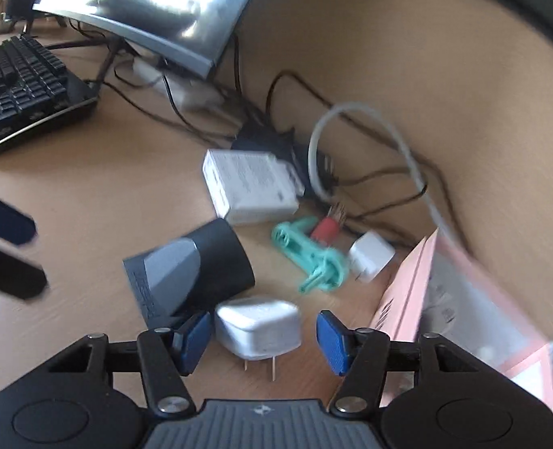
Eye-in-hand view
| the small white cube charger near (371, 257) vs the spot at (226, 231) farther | The small white cube charger near (371, 257) |
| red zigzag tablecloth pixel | No red zigzag tablecloth visible |
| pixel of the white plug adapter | (258, 329) |
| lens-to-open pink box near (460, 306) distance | 247 mm |
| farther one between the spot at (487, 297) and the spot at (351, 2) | The spot at (351, 2) |
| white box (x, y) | (250, 187) |
